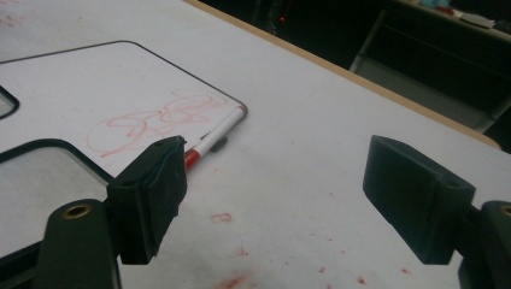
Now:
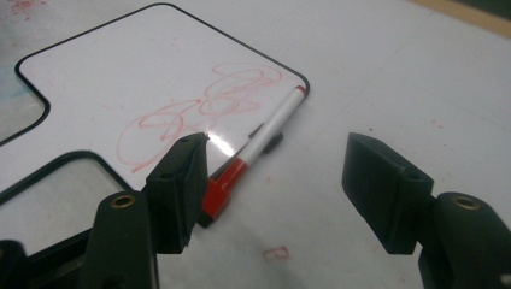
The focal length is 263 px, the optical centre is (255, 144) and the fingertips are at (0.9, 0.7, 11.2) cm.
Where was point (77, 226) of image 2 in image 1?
[46, 197]
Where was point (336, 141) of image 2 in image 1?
[267, 148]
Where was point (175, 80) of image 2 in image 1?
[139, 96]
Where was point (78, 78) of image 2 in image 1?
[49, 86]
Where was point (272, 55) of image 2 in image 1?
[220, 88]
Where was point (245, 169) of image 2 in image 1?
[197, 159]
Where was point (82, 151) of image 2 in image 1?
[53, 139]
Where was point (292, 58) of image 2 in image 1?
[235, 91]
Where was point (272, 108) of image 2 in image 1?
[219, 121]
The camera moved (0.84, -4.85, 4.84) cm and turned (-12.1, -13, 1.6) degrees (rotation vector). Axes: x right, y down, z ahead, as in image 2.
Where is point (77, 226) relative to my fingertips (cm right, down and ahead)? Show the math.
Match in image 1: (46, 197)
Lens distortion: small
With the camera's turn undone = (46, 197) rotated by (12.1, 13, -1.6) degrees = (133, 142)
Disparity in y = 142 - 226 = -84 px
Pixels from centre = 142 - 144 = -2 px
Depth = (focal length · move down - pixels from centre · move ahead) / disparity = (263 · (-4.85) - (-2) · 4.84) / (-84) = (-1275.55 - (-9.68)) / (-84) = -1265.87 / (-84) = 15.1 cm
Right of the camera = (x - centre x) · depth / focal length = (77 - 255) · 15.1 / 263 = -10.2 cm
Down from the camera = (y - centre y) · depth / focal length = (226 - 144) · 15.1 / 263 = 4.7 cm
From the fingertips = (right, down, depth) - fingertips = (-10.2, 4.7, 15.1) - (0.9, 0.7, 11.2) = (-11.1, 4.0, 3.9) cm
Is that point where the fingertips would close? no
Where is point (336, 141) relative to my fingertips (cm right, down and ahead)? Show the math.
Match in image 1: (267, 148)
Lens distortion: small
With the camera's turn undone = (267, 148) rotated by (12.1, 13, -1.6) degrees = (329, 89)
Disparity in y = 89 - 141 = -52 px
Pixels from centre = 89 - 144 = -55 px
Depth = (focal length · move down - pixels from centre · move ahead) / disparity = (263 · (-4.85) - (-55) · 4.84) / (-52) = (-1275.55 - (-266.2)) / (-52) = -1009.35 / (-52) = 19.4 cm
Right of the camera = (x - centre x) · depth / focal length = (336 - 255) · 19.4 / 263 = 6.0 cm
Down from the camera = (y - centre y) · depth / focal length = (141 - 144) · 19.4 / 263 = -0.2 cm
From the fingertips = (right, down, depth) - fingertips = (6.0, -0.2, 19.4) - (0.9, 0.7, 11.2) = (5.1, -0.9, 8.2) cm
Is that point where the fingertips would close? no
